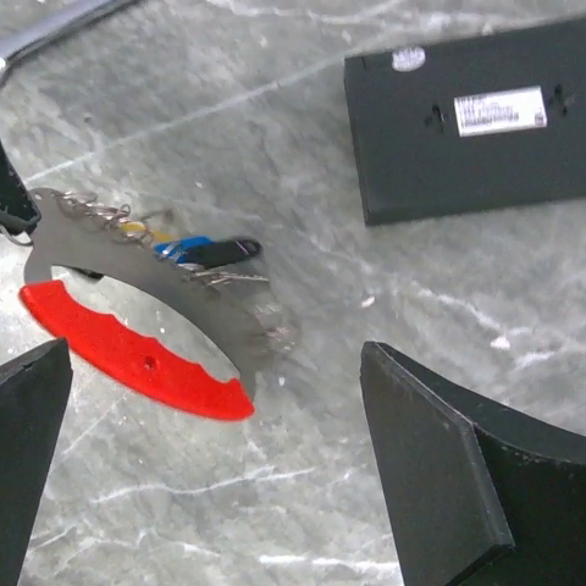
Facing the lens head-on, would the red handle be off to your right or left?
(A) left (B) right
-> (B)
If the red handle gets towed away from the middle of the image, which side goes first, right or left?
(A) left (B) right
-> (A)
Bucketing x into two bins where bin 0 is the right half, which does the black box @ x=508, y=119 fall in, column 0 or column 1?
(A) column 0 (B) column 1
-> (A)
